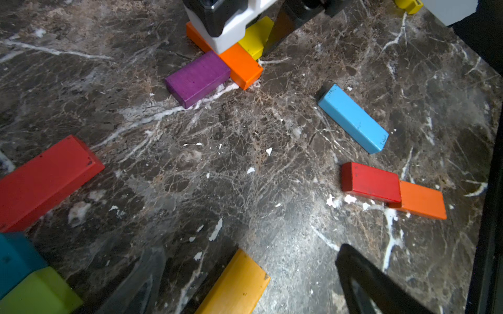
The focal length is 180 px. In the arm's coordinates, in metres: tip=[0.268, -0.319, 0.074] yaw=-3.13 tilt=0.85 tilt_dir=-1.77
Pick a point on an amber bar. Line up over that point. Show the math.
Amber bar: pixel (233, 283)
Going straight down, the gripper lands at: (231, 241)
Gap right in the picture ≈ 0.001 m
Gap up in the picture ≈ -0.025 m
Picture right, in the arm's axes = (cos(yaw), sin(yaw)) = (cos(-3.13), sin(-3.13)) = (-1.000, -0.012)
Picture up, in the arm's axes = (-sin(yaw), cos(yaw)) = (0.012, -1.000)
Move = gap right * picture right + gap up * picture up = 0.001 * (-1.000, -0.012) + (-0.025) * (0.012, -1.000) = (-0.001, 0.025) m
New position = tip + move = (0.268, -0.319) + (-0.001, 0.025) = (0.267, -0.294) m
Distance to move = sqrt((-0.001)^2 + 0.025^2) = 0.025 m
Lined up before moving (within 0.02 m)? 0.025 >= 0.02, so no
